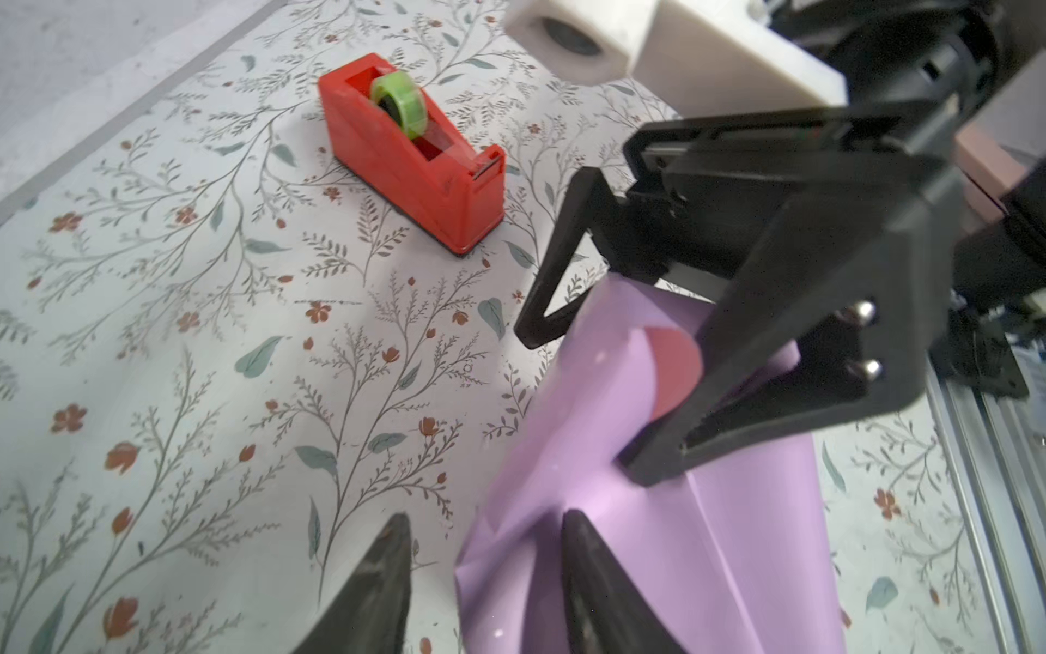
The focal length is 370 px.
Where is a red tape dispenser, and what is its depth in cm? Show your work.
Location: (412, 155)
Edges: (377, 191), (441, 111)
Size in the image = sqrt((441 - 377)**2 + (191 - 111)**2) = 102 px
True size ~ 7.6 cm
Depth = focal length * true size / size in the image = 370 * 7.6 / 102 = 27.6 cm
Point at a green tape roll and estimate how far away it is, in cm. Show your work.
Location: (397, 96)
Edges: (379, 77), (427, 125)
Size in the image = sqrt((427 - 379)**2 + (125 - 77)**2) = 68 px
True size ~ 4.7 cm
Depth = focal length * true size / size in the image = 370 * 4.7 / 68 = 25.6 cm
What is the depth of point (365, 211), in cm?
29.3
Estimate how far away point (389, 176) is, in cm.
28.5
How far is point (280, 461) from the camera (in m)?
0.210
